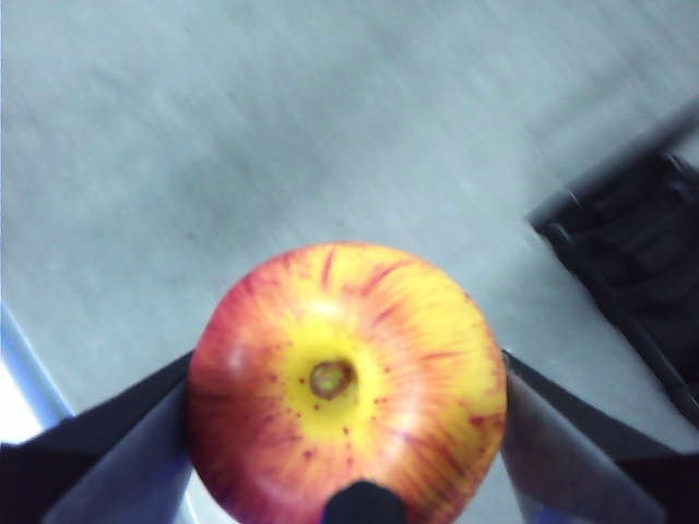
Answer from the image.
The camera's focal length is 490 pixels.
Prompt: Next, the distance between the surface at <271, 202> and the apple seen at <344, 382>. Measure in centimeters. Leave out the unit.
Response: 32.1

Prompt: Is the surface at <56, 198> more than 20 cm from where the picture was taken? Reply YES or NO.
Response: YES

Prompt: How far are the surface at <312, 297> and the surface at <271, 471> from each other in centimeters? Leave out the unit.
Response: 3.2

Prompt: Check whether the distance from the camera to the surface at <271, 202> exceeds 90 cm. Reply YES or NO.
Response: NO

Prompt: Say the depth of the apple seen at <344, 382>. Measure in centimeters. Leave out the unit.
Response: 9.3

